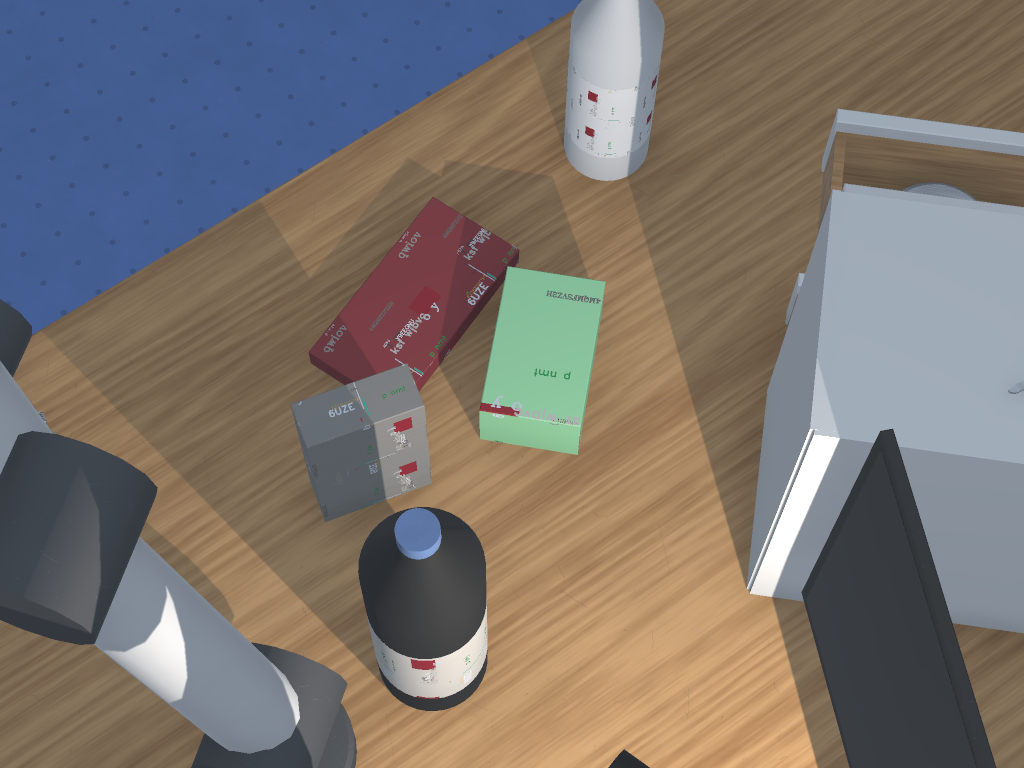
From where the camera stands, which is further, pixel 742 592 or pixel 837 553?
pixel 742 592

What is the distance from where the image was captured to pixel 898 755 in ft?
4.036

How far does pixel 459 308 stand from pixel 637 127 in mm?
217

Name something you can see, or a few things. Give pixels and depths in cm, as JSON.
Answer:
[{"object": "bottle", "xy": [426, 606], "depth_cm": 128.5}]

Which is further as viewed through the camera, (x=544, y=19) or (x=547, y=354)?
(x=544, y=19)

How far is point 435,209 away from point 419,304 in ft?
0.304

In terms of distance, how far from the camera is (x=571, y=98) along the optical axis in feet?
5.313

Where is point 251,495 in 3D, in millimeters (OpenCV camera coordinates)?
(-216, 92, 1582)

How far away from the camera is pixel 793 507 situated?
1.359 meters

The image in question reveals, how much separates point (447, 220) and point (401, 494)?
0.813ft

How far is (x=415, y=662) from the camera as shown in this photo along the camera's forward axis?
138.0 centimetres

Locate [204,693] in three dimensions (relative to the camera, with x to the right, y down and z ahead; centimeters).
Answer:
(-20.1, 20.2, 125.0)

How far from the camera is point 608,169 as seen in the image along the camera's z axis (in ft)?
5.526

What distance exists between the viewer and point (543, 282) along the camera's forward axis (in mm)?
1592

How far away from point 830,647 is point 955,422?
216 millimetres

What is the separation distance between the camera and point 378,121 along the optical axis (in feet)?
8.415

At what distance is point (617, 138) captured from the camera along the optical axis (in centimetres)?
163.6
